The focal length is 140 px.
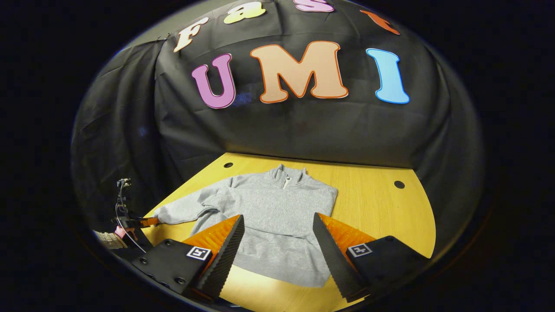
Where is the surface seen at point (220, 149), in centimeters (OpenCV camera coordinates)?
(-34.6, -7.3, 79.0)

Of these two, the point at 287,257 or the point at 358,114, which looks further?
the point at 358,114

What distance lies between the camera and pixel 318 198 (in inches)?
16.19

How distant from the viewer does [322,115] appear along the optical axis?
526mm

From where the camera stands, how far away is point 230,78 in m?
0.526

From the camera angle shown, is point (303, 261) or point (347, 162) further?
point (347, 162)

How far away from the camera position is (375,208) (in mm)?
348

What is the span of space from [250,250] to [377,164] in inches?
25.49

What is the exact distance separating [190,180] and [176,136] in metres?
0.365

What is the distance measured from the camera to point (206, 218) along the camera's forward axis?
387 millimetres

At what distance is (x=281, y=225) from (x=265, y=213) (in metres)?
0.068

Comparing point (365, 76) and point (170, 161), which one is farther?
point (170, 161)

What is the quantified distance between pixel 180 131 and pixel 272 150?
1.993 ft

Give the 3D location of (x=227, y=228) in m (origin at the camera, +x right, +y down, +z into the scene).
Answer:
(-0.047, 0.073, 0.110)

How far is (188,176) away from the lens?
0.855 m

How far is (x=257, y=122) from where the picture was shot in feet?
2.077

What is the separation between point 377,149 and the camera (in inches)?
19.80
